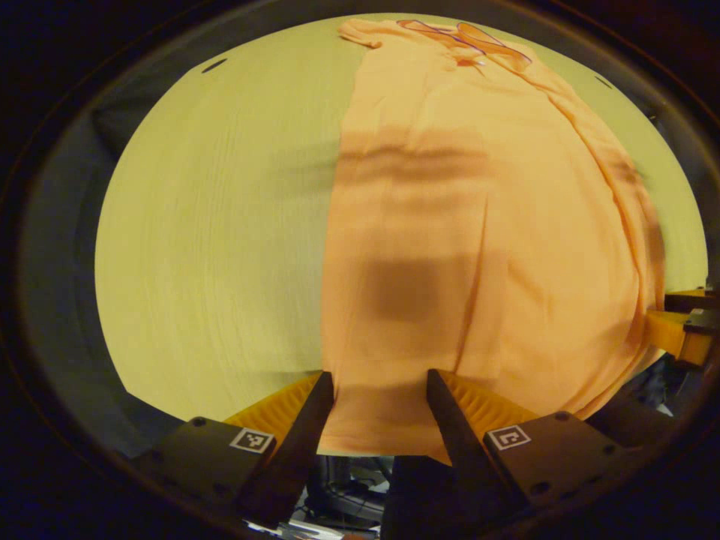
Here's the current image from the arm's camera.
Which is at less depth: the spot at <457, 172> or the spot at <506, 418>?
[1] the spot at <506, 418>
[2] the spot at <457, 172>
[1] the spot at <506, 418>

Which is at less depth: the spot at <230, 128> or the spot at <349, 401>?
[1] the spot at <349, 401>
[2] the spot at <230, 128>
[1] the spot at <349, 401>

From the camera, how far is the spot at <185, 335>?
[1] 16 centimetres
[2] 24 centimetres
[1] 16 centimetres

